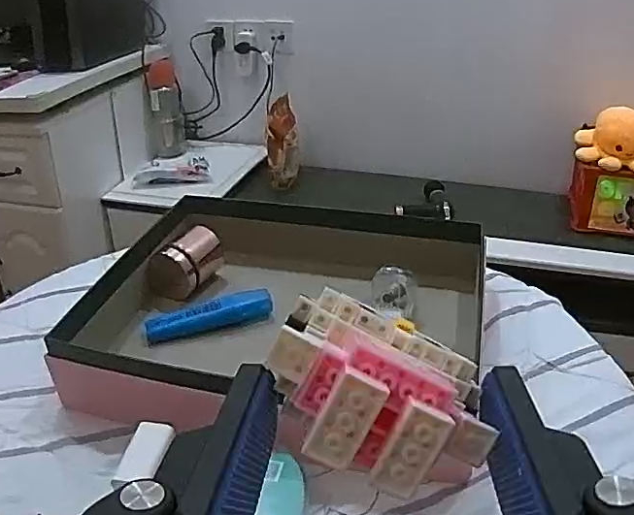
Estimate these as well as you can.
Find the copper-coloured cylinder. Give the pixel, then the depth in meters. Not visible? Then just say "not visible".
(187, 260), 0.495 m
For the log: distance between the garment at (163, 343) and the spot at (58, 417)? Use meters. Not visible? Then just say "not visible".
not visible
please estimate depth for the spot at (116, 237)
Use meters.
Close to 1.445 m.
Find the teal oval case. Give the pixel, then the depth in meters. Not visible? Then just say "not visible".
(280, 500), 0.299 m
Give a pixel on a blue marker, and its distance along the optical axis in meters. Not visible? Then just say "not visible".
(207, 316), 0.463 m
Give the pixel coordinates of the pink-and-cream brick model. Not visible? Then just say "not visible".
(386, 403)
